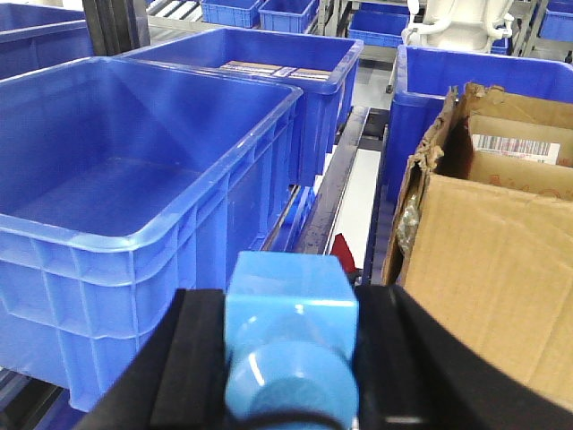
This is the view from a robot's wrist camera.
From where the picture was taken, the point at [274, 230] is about 646 millimeters away.
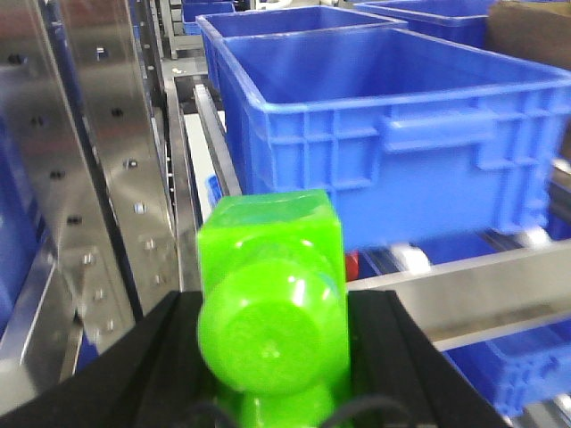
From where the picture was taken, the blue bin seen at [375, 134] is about 387 millimeters away.
